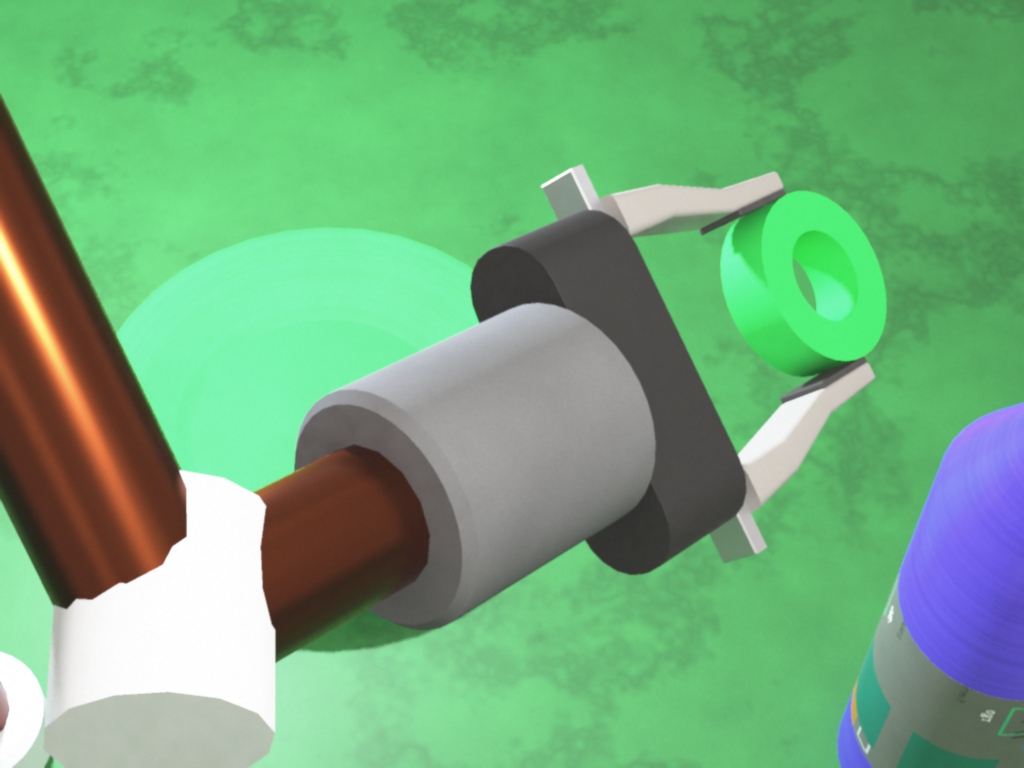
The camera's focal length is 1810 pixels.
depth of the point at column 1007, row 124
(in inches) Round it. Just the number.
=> 43
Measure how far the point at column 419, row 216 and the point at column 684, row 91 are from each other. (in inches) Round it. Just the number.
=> 7
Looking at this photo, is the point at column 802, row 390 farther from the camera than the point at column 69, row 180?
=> Nope
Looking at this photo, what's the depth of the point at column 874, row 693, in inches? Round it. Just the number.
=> 31
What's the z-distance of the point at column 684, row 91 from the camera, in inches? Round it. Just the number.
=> 44
